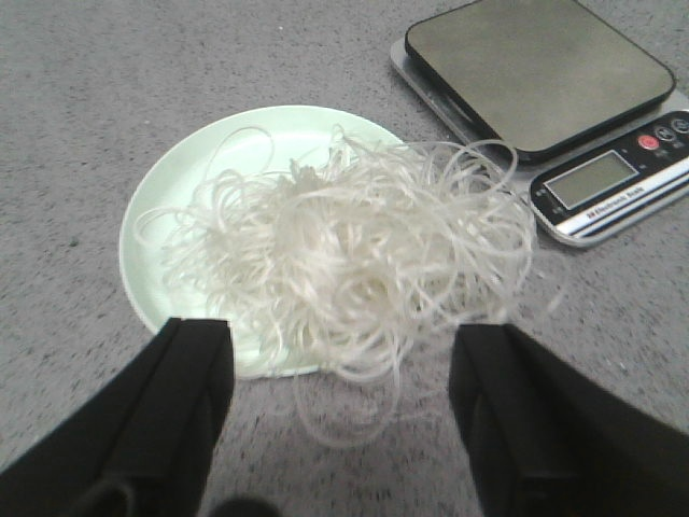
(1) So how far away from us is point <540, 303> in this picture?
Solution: about 292 millimetres
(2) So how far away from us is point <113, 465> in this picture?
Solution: about 70 millimetres
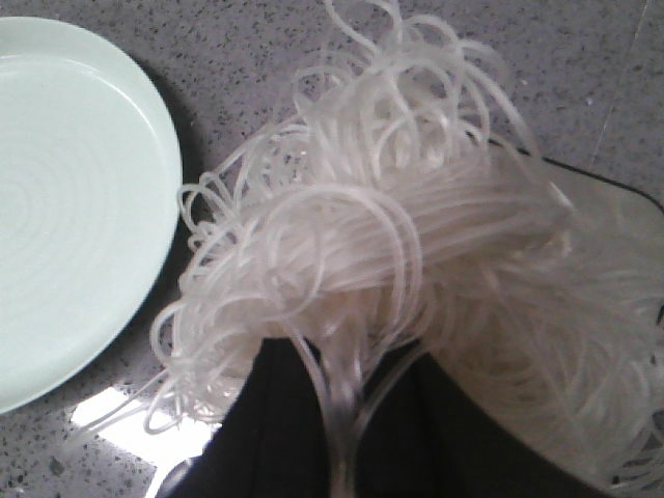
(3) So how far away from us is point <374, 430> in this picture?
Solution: about 84 millimetres
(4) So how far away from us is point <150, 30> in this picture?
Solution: about 263 millimetres
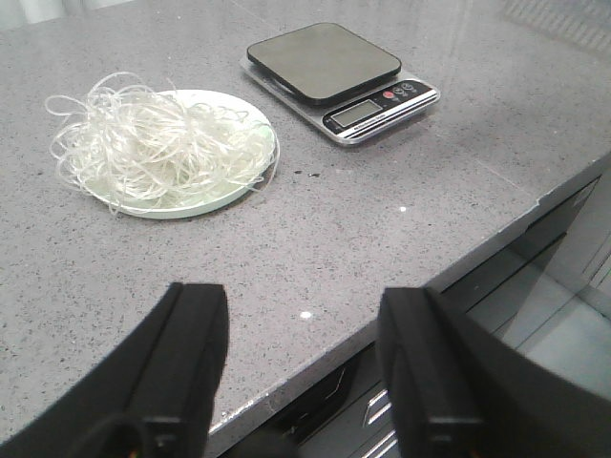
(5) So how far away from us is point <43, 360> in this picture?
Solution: about 311 millimetres
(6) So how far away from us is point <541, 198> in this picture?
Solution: about 429 millimetres
